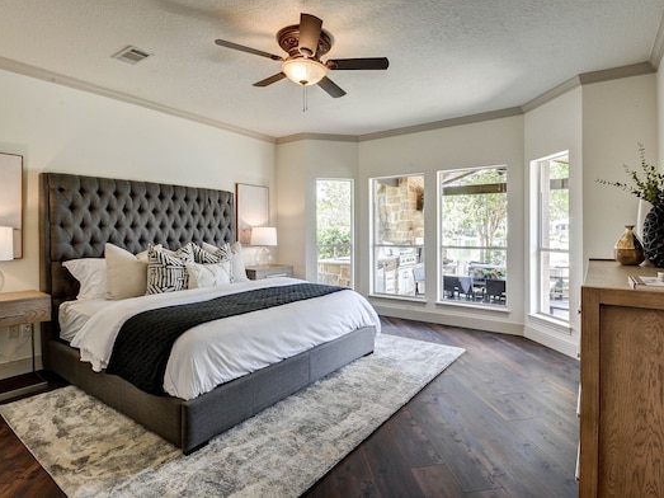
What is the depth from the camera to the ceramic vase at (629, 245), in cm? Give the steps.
Edges: (629, 225), (629, 266)
Actual span parallel to the image plane ≈ 23.5 cm
Apparent span = 266 − 225 = 41 px
Focal length ≈ 380 px
Depth = focal length × actual span ÷ apparent span = 380 × 23.5 ÷ 41 = 217.8 cm
